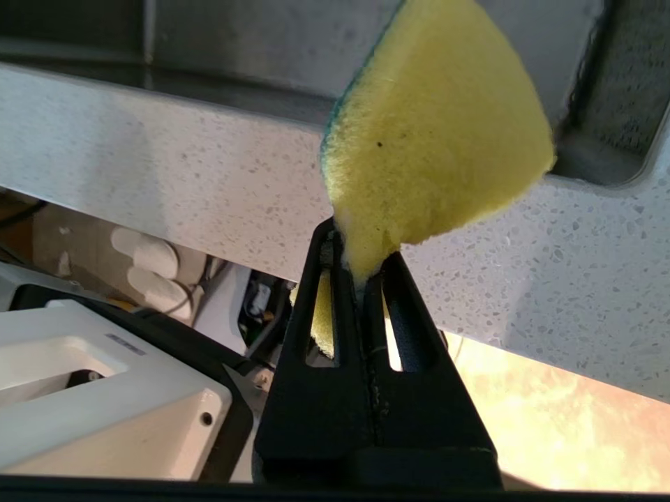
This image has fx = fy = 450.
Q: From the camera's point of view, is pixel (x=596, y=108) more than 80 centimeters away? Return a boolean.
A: false
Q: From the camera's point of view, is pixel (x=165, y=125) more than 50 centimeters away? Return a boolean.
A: false
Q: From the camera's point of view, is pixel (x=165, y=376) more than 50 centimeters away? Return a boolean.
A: false
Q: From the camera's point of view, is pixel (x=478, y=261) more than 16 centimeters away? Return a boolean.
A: true
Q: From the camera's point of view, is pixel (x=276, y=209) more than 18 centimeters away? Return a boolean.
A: true
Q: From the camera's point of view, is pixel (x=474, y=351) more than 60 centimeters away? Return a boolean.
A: true
